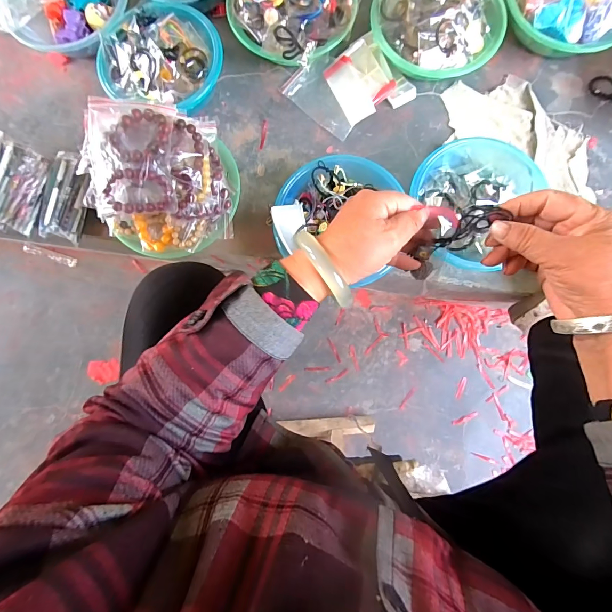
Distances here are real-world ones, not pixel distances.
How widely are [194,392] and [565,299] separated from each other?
0.283 meters

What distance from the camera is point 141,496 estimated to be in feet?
0.722

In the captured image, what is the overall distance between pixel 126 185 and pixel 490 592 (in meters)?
0.566

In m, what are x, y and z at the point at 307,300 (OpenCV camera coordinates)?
(0.001, -0.005, 0.269)

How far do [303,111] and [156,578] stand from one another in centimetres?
70.3

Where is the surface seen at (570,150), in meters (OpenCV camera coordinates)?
(0.505, -0.300, 0.640)

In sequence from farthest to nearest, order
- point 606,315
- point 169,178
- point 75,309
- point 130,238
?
point 75,309, point 130,238, point 169,178, point 606,315

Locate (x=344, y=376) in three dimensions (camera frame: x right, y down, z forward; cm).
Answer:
(8.8, 15.8, 80.3)

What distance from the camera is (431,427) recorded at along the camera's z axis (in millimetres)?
787

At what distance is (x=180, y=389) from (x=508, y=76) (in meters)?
0.812

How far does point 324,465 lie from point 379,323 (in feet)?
1.545

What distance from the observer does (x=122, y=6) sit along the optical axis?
2.023 ft

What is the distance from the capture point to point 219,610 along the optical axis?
0.177 m

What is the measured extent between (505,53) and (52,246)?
109.1 centimetres

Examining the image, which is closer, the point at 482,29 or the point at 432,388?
the point at 482,29

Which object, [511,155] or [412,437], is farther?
[412,437]

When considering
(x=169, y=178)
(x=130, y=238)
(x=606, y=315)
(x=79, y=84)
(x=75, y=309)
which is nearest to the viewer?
(x=606, y=315)

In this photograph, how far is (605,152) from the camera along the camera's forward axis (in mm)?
644

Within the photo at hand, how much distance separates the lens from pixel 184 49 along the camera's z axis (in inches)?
22.71

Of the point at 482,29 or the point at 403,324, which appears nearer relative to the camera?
the point at 482,29

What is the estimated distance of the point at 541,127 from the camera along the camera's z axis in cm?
63.6

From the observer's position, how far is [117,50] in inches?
22.38

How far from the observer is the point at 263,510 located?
232 mm
